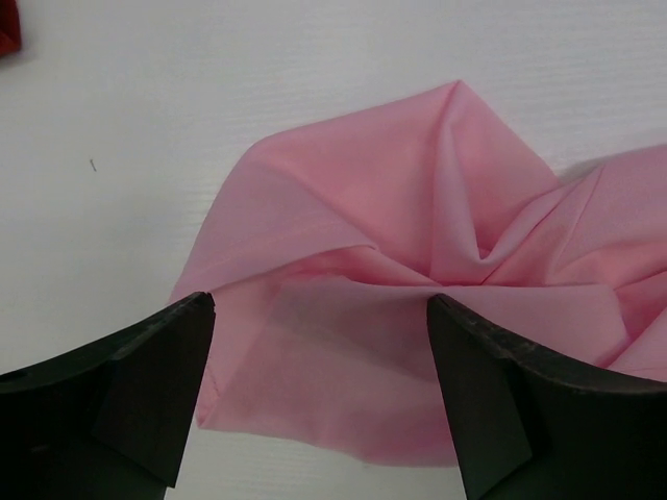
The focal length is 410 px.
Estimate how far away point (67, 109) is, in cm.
19.8
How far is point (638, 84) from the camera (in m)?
0.167
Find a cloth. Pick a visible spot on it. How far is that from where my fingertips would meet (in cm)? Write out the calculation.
Where the fingertips would meet: pixel (320, 300), depth ≈ 14.9 cm
Cloth: pixel (350, 218), depth ≈ 17.9 cm
Forward = object depth − fingertip depth = 17.9 − 14.9 = 3.0 cm
Right of the fingertips ≈ 1.2 cm
Down from the fingertips ≈ -3.3 cm
Total distance = √(forward² + right² + down²) = √(3.0² + 1.2² + (-3.3)²) = 4.6 cm
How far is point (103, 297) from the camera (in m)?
0.206
